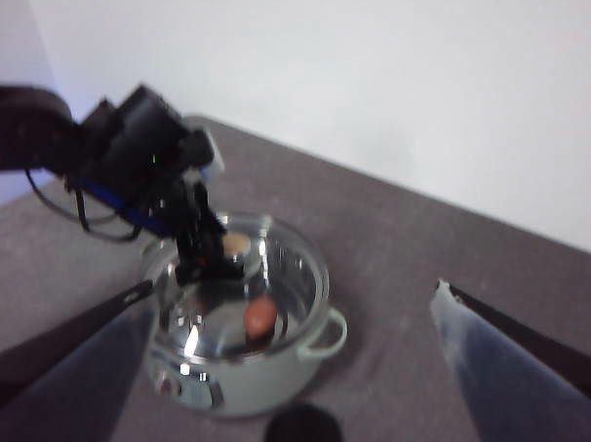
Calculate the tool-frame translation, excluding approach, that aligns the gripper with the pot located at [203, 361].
Approximately 96 mm to the left and 245 mm down.

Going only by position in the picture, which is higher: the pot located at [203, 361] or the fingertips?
The fingertips are higher in the picture.

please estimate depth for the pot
Maybe 460 mm.

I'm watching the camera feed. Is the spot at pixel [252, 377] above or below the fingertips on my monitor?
The spot at pixel [252, 377] appears below the fingertips in the photo.

